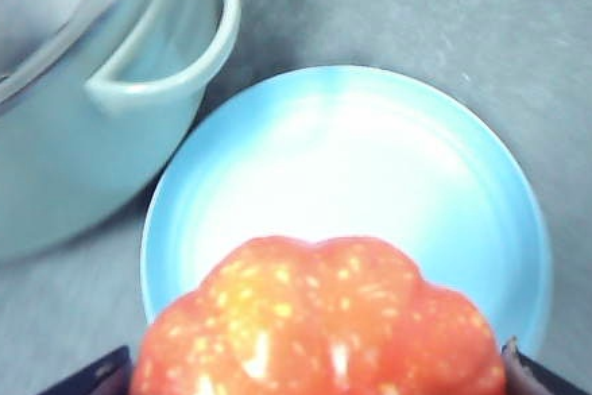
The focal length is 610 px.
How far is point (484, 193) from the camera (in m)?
0.33
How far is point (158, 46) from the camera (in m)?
0.23
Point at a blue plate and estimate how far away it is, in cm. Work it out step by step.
Location: (322, 153)
Edge pixels: (158, 185), (542, 219)
Apparent size = √((542 - 158)² + (219 - 185)²) = 386 px
Real size ≈ 19.5 cm
Depth = focal length · real size / apparent size = 610 · 19.5 / 386 = 30.8 cm
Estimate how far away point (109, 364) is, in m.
0.12
